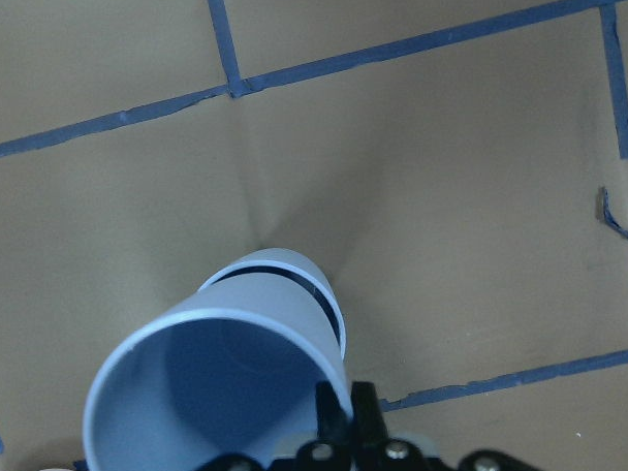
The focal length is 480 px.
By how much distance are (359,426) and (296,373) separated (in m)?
0.110

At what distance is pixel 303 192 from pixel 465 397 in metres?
0.183

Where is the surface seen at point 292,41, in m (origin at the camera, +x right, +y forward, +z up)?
(-0.014, 0.307, 0.125)

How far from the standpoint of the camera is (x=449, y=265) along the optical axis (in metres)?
0.324

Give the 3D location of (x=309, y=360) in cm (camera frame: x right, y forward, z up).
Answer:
(-0.2, 23.9, -6.3)

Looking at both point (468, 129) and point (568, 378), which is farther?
point (568, 378)

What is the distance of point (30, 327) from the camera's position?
0.342m

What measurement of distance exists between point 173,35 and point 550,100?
24.7 cm

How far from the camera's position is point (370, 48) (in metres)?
0.306

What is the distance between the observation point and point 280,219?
0.324 m

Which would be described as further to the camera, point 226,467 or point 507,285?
point 507,285

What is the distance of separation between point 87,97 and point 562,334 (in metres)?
0.359

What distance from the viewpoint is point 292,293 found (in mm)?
192

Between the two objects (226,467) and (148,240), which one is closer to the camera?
(226,467)

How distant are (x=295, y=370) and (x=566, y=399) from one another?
0.214m

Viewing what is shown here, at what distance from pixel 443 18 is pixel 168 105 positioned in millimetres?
186

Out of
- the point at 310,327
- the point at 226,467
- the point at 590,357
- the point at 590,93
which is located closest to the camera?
the point at 226,467

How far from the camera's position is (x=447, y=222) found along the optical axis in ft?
1.049

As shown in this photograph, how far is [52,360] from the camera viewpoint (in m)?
0.345

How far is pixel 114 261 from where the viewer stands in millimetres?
333

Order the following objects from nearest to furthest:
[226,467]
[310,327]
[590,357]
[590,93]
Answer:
[226,467], [310,327], [590,93], [590,357]

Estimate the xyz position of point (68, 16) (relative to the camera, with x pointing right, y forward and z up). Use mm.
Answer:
(-160, 310, 143)

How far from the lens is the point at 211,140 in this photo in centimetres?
31.8
